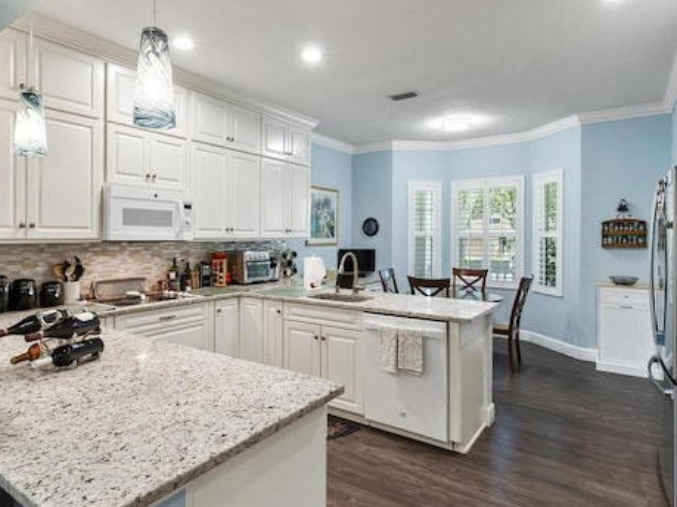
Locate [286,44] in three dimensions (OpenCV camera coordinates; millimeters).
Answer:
(-382, -1520, 3054)

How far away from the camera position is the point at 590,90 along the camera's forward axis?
421 cm

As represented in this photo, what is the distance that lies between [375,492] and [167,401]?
66.6 inches

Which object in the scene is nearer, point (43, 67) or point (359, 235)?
point (43, 67)

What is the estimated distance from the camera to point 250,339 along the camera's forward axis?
3.78m

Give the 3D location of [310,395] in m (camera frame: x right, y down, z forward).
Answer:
(-0.09, 0.42, 1.29)

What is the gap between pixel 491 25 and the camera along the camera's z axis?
9.31 ft

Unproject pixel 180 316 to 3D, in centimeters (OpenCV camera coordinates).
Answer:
(-122, 48, 327)

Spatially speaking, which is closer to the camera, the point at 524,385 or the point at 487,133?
the point at 524,385

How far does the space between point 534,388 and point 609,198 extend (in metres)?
2.39

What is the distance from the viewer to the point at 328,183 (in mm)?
6193

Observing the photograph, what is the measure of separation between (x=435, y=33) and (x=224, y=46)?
1.50 meters

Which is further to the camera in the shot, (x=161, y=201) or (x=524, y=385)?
(x=524, y=385)

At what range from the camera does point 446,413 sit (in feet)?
9.46

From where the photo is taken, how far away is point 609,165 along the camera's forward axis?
197 inches

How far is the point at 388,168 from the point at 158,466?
19.2 feet

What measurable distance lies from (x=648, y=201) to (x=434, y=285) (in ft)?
8.00

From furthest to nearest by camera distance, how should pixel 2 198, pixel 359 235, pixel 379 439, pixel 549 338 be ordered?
pixel 359 235 > pixel 549 338 > pixel 379 439 > pixel 2 198

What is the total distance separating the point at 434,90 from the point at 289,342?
2703 millimetres

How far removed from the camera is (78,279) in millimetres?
3081

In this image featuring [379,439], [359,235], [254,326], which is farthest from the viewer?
[359,235]

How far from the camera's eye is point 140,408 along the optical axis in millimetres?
1147

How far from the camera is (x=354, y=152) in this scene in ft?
21.9
